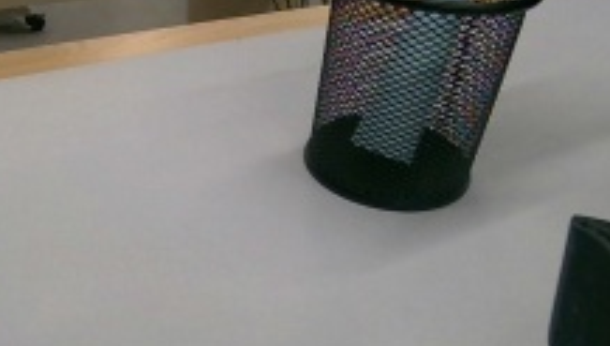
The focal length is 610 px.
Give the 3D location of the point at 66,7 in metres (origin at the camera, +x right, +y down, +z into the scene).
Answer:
(-0.894, -0.625, 2.201)

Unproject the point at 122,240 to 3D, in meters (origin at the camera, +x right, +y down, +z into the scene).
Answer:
(-0.077, 0.028, 0.248)

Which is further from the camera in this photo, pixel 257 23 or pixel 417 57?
pixel 257 23

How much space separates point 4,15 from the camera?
200.2 cm

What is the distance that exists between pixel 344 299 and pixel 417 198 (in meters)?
0.075

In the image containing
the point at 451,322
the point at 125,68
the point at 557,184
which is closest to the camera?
the point at 451,322

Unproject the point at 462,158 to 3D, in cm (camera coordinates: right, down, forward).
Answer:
(7.0, -0.6, 29.4)

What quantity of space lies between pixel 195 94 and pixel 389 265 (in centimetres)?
17.5

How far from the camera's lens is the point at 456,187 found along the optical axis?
0.992 ft

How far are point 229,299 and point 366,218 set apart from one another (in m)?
0.085

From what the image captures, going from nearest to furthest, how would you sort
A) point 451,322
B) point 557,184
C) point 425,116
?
1. point 451,322
2. point 425,116
3. point 557,184

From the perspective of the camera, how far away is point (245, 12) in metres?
1.710

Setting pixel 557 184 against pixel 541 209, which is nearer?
pixel 541 209

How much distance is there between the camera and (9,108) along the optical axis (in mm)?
332

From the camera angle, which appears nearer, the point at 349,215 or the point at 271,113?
the point at 349,215

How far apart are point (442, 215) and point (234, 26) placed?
12.20 inches

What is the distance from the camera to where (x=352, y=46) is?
266 millimetres

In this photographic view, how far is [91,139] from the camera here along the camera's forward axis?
31.5 centimetres

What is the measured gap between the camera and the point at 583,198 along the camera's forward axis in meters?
0.325

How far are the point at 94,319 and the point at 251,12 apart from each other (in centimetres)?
157.8

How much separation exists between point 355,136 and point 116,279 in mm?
124

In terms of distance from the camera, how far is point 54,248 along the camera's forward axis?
0.778ft

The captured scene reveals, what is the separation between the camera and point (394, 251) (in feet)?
0.879
